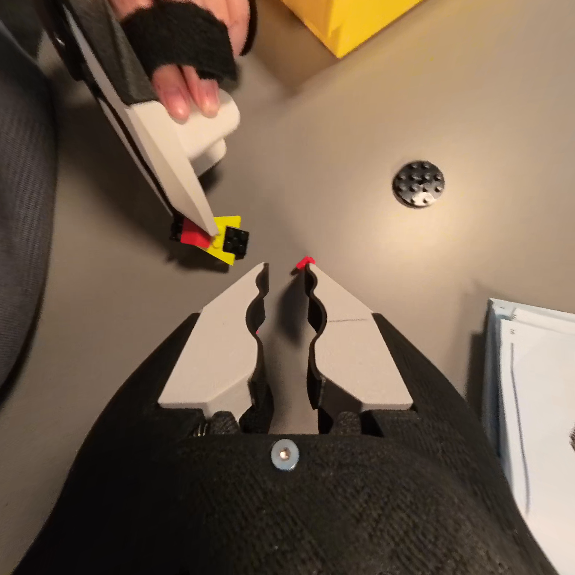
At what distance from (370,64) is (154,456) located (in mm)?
257

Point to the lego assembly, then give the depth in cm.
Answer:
(214, 238), 14.8 cm

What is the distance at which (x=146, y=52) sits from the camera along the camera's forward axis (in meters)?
0.104

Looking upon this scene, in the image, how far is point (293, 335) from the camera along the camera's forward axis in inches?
6.09

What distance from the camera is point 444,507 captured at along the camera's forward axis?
0.141 feet

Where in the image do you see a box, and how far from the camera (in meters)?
(348, 22), 0.155 meters

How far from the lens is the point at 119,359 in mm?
158

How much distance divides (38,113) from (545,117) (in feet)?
1.159

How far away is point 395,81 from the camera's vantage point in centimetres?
17.7

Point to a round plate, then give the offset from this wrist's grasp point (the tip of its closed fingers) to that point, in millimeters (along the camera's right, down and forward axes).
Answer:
(418, 183), offset (88, -56, 8)

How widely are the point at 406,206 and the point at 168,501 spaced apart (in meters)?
0.182

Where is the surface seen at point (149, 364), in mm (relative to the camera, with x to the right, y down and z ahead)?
(-43, 24, 74)

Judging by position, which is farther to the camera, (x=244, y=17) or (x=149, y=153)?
(x=244, y=17)

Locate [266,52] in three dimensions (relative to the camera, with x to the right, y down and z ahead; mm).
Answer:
(-16, -181, 186)

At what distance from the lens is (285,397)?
0.490 ft

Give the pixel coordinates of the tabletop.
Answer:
(404, 93)

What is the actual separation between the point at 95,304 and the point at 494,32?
1.139 feet

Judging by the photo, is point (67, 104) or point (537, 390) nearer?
point (537, 390)

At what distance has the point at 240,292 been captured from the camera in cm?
10.7

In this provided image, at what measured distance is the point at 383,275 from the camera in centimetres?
15.7

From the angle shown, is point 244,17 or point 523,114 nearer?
point 244,17

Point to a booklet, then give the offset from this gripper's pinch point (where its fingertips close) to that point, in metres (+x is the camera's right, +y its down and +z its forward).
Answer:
(535, 389), offset (0.131, 0.067, -0.026)
